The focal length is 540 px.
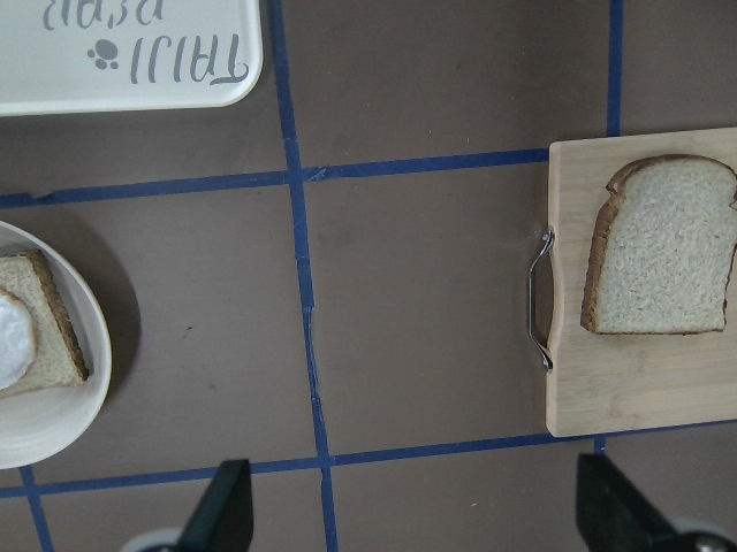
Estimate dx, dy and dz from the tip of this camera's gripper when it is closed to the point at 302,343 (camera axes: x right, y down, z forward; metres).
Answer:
(-0.066, -0.005, 0.262)

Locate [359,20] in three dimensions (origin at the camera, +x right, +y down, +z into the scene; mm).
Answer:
(-8, -175, 365)

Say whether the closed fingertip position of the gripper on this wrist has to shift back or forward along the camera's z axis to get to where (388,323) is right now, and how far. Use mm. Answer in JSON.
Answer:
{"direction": "forward", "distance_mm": 262}

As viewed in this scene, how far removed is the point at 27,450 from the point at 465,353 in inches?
13.85

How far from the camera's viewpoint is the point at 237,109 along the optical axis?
0.376m

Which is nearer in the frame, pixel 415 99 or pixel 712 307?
pixel 415 99

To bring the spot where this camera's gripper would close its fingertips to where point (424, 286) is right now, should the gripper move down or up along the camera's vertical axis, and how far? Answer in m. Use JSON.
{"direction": "up", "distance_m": 0.049}

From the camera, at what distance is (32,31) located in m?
0.355

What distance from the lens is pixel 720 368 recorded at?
43.3 cm

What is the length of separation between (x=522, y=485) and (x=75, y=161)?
441mm

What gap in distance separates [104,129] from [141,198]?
0.172ft

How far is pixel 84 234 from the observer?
15.42 inches

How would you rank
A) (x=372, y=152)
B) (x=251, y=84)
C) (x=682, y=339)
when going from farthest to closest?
(x=682, y=339)
(x=372, y=152)
(x=251, y=84)

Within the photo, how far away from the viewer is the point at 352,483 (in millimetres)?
457

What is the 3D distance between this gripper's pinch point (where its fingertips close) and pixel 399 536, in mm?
359

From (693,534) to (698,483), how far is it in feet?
1.489

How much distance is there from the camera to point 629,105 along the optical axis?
0.390 m

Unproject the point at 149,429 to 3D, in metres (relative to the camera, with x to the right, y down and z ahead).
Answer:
(-0.180, 0.125, 0.435)

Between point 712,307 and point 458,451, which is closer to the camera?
point 712,307

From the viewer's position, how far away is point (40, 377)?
39.8 cm

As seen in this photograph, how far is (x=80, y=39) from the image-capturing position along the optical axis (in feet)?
1.173

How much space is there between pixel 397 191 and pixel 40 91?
0.838ft

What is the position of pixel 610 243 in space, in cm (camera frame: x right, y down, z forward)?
(17.3, -2.4, 38.7)

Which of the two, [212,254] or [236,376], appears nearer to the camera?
[212,254]

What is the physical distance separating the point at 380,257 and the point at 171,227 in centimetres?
15.6

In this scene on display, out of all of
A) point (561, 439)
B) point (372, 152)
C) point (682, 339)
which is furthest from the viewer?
point (561, 439)

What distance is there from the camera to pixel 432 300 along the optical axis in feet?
1.375
